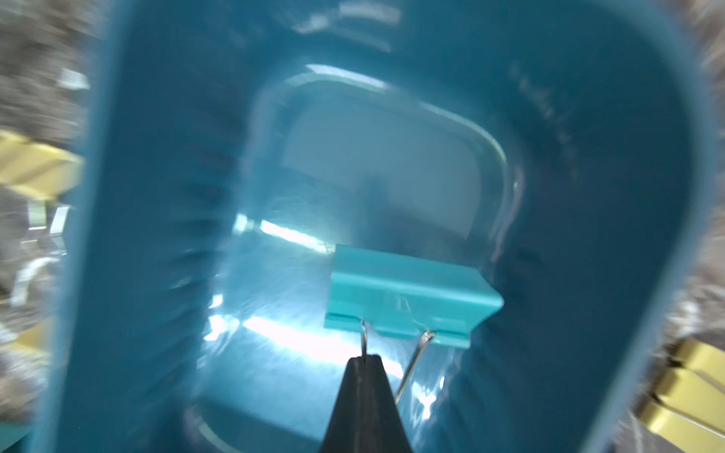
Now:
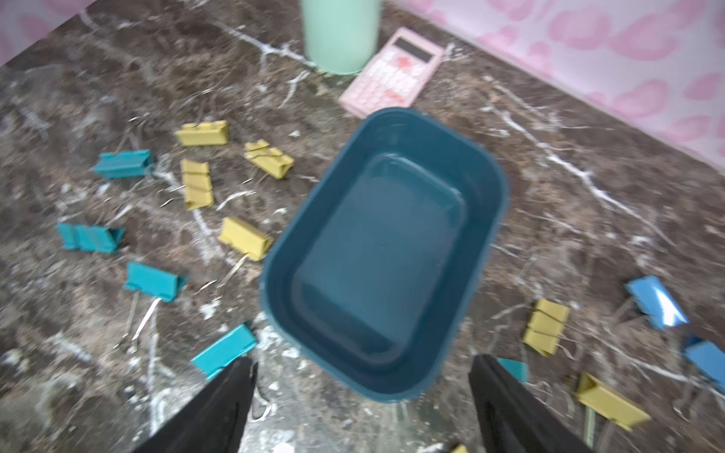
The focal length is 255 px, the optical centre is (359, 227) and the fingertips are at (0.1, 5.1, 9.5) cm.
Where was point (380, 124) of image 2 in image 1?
out of view
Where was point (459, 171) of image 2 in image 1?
[511, 77]
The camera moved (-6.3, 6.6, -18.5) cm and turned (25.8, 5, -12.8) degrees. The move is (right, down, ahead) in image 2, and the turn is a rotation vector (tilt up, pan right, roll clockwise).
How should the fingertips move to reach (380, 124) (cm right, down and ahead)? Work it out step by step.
Same point in image 1: out of view, so can't triangulate
Estimated depth ≈ 28.6 cm
Right of the camera ≈ 2.4 cm
Down from the camera ≈ -10.8 cm
From the fingertips = (right, down, depth) - fingertips = (2.4, -10.8, 28.6) - (0.1, 5.1, 9.5) = (2.3, -15.9, 19.1) cm
Would closing now pinch that exact spot? no
